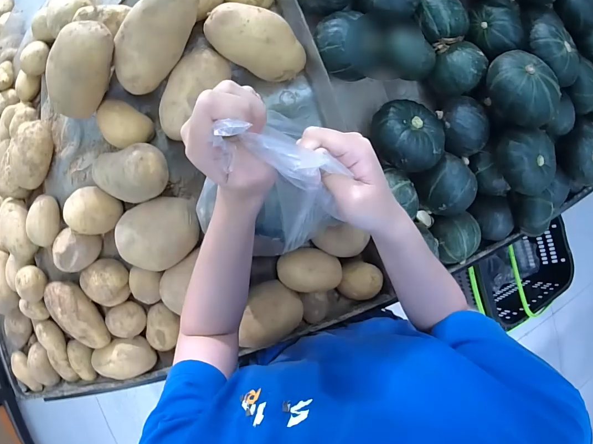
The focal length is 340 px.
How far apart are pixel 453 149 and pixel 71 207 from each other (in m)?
0.543

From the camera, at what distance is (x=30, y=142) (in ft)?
1.247

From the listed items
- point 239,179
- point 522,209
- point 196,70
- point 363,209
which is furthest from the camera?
point 522,209

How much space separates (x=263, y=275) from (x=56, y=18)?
52.5cm

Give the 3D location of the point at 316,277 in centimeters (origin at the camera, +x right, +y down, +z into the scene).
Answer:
(2.7, 7.4, 45.2)

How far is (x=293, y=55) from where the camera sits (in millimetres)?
383

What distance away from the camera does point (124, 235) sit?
0.398m

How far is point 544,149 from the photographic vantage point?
0.384 meters

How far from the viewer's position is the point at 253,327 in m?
0.446

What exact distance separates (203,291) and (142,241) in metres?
0.134

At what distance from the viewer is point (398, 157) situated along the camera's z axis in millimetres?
412

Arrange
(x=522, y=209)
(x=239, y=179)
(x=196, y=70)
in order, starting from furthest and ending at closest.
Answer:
(x=522, y=209), (x=196, y=70), (x=239, y=179)

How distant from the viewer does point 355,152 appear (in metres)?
0.224

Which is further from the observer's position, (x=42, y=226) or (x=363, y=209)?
(x=42, y=226)

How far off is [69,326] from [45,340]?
11.0 cm

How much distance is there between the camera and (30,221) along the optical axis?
0.397 meters

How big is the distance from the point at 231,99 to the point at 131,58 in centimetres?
26.7

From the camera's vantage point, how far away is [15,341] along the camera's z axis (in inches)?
19.91

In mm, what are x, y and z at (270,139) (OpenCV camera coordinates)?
(-15, -48, 195)

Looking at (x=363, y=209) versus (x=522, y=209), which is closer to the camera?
(x=363, y=209)

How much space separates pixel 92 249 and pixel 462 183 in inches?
21.44

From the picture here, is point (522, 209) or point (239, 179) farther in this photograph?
point (522, 209)

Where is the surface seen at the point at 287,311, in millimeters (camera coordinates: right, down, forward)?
(-12, 122, 453)
